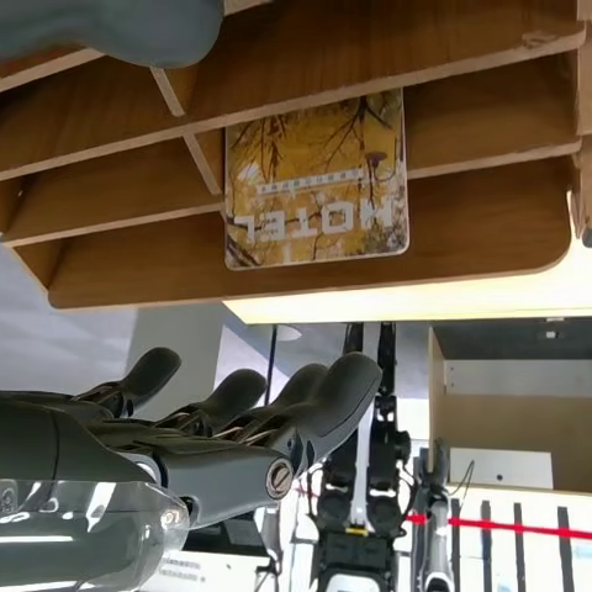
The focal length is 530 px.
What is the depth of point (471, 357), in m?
2.584
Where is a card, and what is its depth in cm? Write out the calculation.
Position in the image: (317, 179)
Edges: (225, 188), (406, 170)
Size in the image = sqrt((406 - 225)^2 + (188 - 170)^2) = 182 px
True size: about 5.1 cm
Depth = focal length * true size / size in the image = 530 * 5.1 / 182 = 14.9 cm
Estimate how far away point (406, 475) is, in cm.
180.9
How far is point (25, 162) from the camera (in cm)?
16.5
